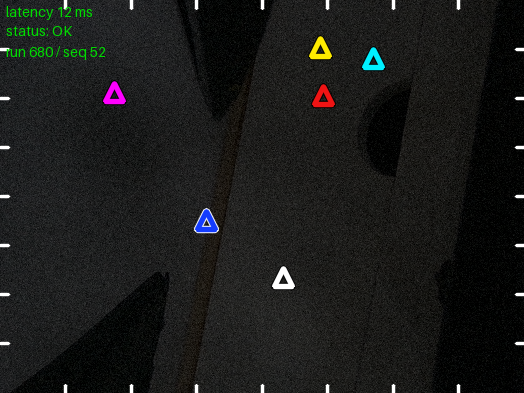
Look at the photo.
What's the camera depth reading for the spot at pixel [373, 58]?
6 in
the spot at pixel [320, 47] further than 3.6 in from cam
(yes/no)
yes
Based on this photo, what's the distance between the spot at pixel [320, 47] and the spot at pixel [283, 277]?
5 in
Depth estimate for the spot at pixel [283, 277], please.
6 in
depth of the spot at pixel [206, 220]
8 in
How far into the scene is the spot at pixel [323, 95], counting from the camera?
6 in
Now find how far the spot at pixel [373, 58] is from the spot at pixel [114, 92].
5 in
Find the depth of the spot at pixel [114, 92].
7 in
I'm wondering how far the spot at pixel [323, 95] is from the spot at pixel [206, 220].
4 in
